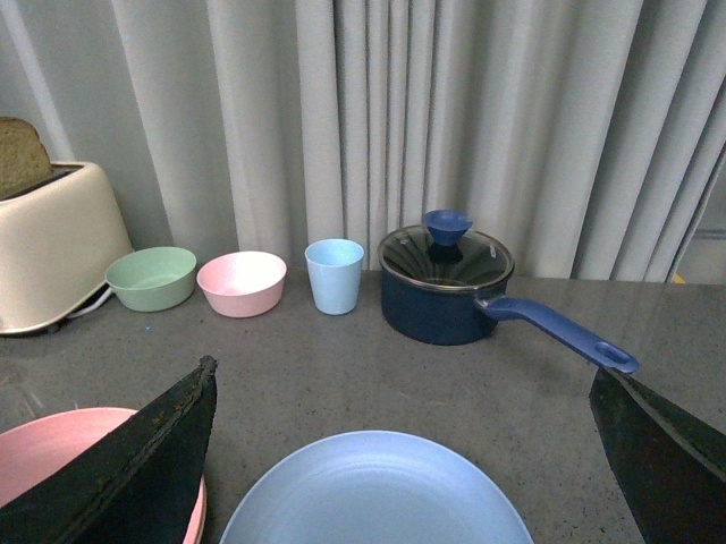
### Where in the image do you see the light blue plate, and how far from the camera (in centimeters)? Return JSON.
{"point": [374, 493], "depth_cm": 37}

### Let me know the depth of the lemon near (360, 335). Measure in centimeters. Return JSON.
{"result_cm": null}

### Point to the pink plate. Return JSON.
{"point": [57, 448]}

